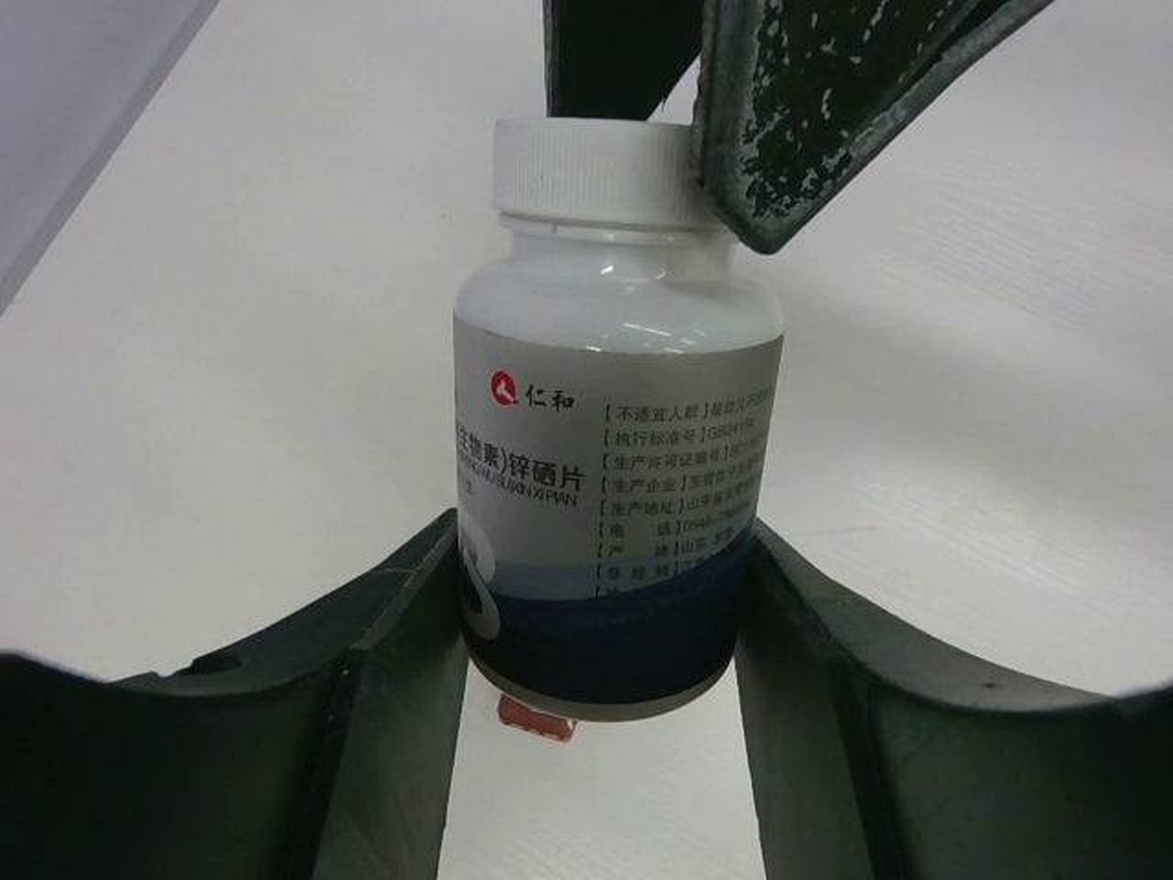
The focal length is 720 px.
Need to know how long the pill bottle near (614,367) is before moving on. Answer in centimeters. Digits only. 8.5
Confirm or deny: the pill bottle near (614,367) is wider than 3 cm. yes
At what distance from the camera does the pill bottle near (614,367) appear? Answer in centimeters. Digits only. 8.6
